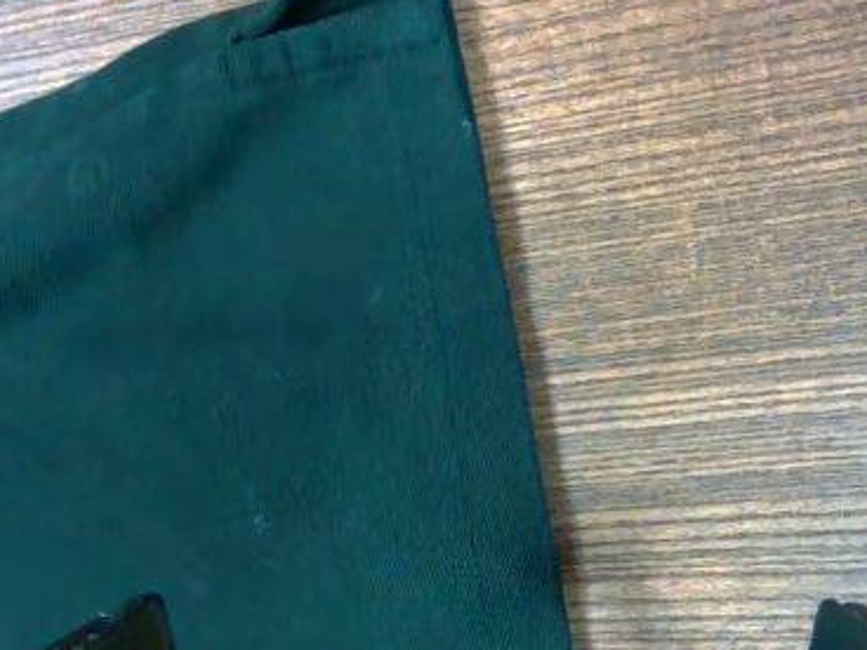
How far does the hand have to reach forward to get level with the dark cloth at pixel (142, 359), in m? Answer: 0.083m
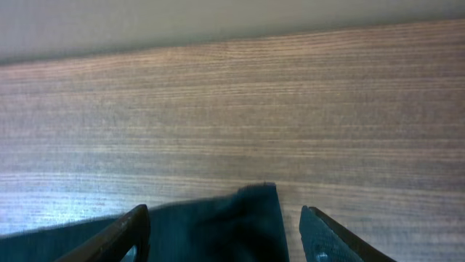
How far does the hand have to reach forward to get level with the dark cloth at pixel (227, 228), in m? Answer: 0.022m
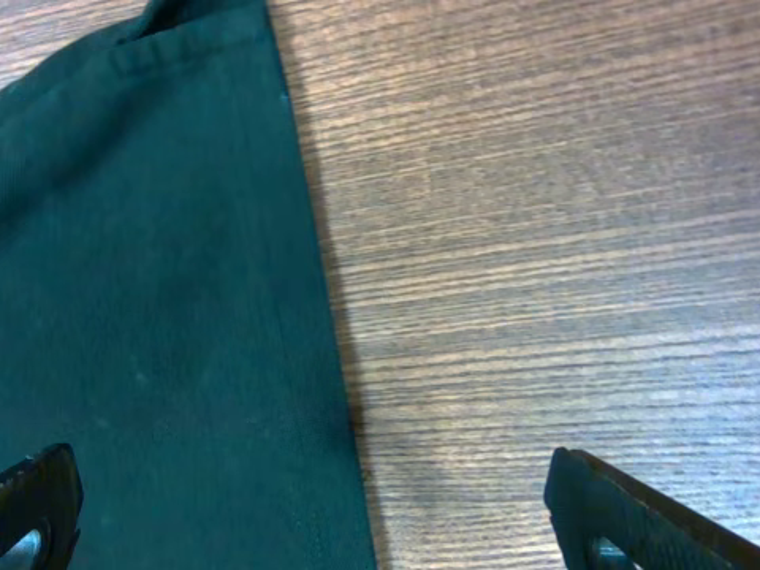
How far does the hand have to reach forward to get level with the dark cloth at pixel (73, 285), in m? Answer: 0.073m
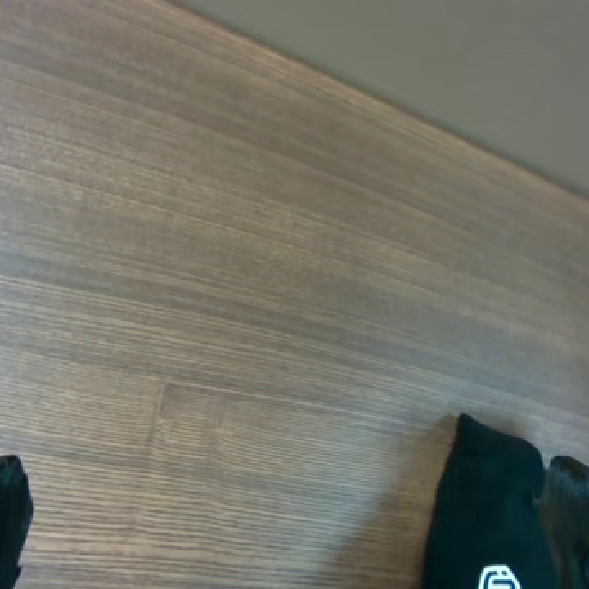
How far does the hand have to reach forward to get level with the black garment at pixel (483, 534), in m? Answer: 0.187m
